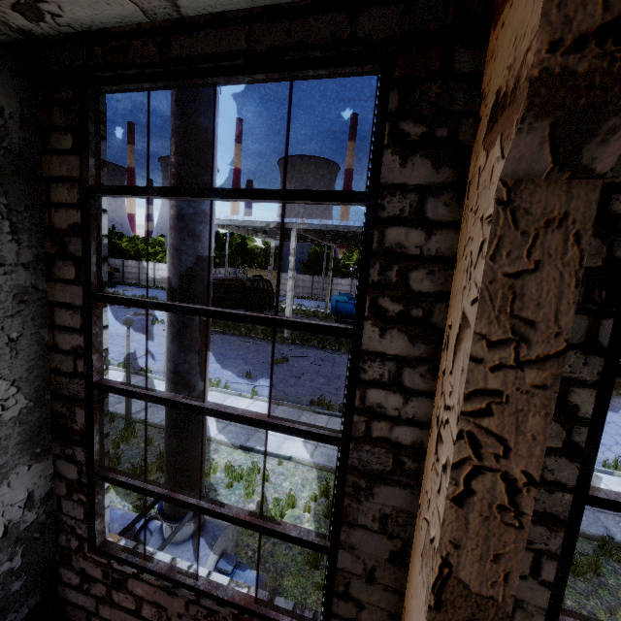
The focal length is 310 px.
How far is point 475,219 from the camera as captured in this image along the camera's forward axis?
1.78 metres

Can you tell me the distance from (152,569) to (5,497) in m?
1.71

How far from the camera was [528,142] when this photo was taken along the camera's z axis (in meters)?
1.28

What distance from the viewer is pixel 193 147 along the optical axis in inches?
150

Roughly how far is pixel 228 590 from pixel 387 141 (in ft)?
15.0

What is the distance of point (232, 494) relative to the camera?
23.5ft

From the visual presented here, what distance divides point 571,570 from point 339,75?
8.92m

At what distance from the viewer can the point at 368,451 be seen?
2.59m

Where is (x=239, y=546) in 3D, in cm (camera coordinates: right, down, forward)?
(-135, 446, 586)

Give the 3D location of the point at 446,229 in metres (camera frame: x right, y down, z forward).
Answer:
(0.98, -0.58, 2.23)

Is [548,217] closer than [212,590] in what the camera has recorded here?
Yes

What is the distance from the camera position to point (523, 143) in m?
1.29

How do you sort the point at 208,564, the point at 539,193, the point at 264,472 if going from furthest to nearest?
the point at 264,472 > the point at 208,564 > the point at 539,193

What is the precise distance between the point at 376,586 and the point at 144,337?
20.1 meters

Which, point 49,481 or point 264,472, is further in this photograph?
point 264,472

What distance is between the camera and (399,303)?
2383 millimetres

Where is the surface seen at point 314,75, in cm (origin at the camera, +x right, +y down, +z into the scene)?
(3, -185, 244)

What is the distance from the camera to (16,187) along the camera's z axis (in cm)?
298

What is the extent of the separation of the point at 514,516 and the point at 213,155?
4.52 meters

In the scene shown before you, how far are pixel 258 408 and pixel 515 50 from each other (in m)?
11.4

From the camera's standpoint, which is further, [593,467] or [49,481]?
[49,481]

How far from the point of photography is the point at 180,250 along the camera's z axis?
3.97m

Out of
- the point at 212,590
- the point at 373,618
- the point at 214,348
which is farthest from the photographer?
the point at 214,348
